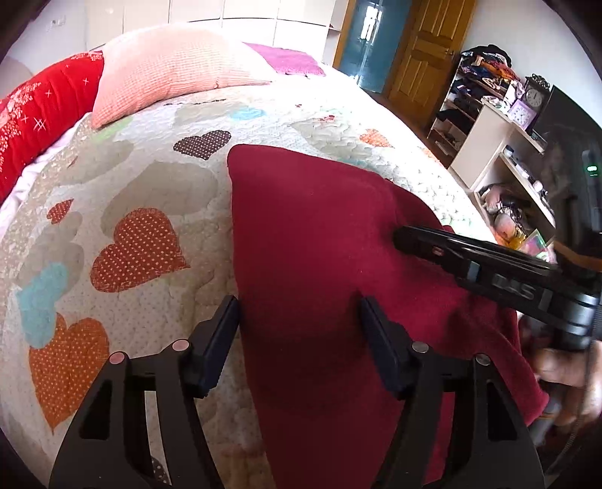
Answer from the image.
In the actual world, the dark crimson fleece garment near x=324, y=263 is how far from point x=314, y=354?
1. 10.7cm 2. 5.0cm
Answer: 2
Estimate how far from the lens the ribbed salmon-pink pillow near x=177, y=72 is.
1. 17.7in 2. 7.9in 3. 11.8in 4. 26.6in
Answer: 3
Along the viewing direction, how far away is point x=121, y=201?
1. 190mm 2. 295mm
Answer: 1
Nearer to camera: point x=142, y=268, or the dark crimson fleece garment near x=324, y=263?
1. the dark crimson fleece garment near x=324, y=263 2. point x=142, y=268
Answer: 1
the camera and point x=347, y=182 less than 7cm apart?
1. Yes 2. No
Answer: 2
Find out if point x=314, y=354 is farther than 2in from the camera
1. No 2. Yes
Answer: 2
